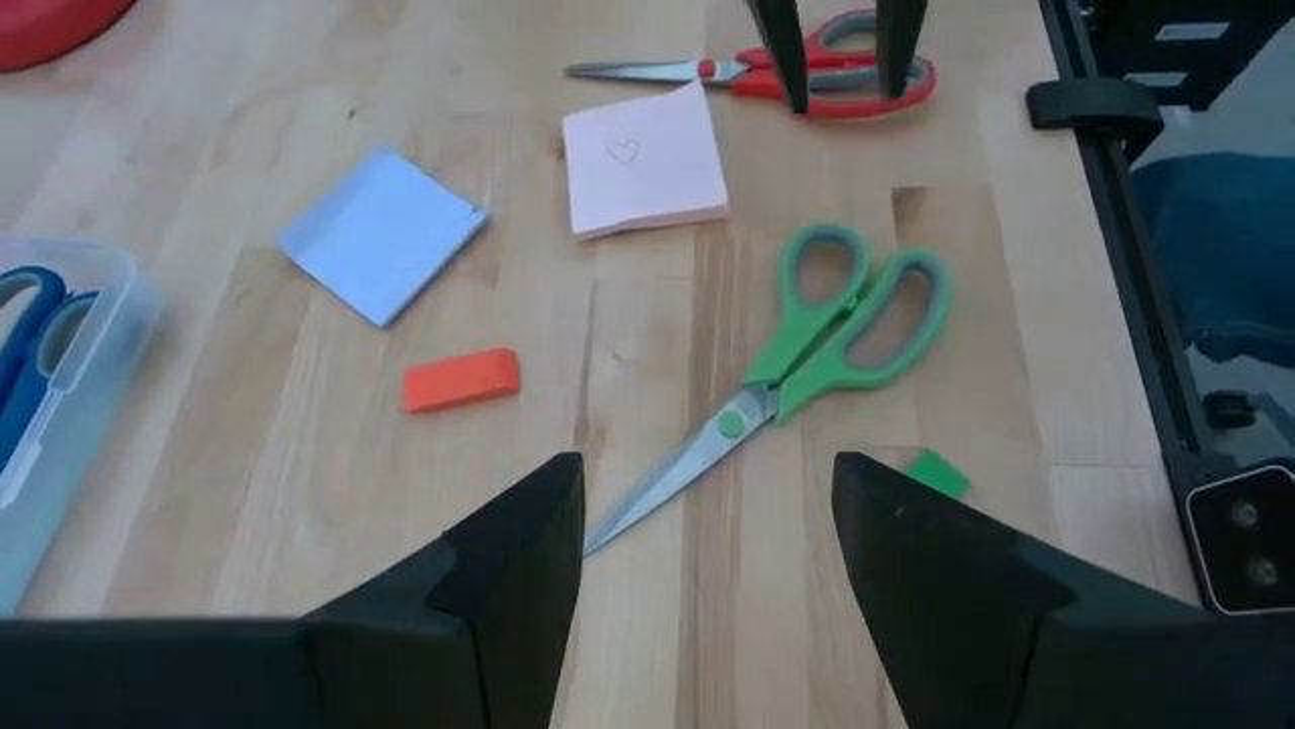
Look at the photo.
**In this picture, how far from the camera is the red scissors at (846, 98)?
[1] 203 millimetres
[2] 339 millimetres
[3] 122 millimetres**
[2]

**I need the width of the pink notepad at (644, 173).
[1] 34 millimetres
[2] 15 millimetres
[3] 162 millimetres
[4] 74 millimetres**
[4]

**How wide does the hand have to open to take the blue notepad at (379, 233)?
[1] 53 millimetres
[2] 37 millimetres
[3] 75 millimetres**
[3]

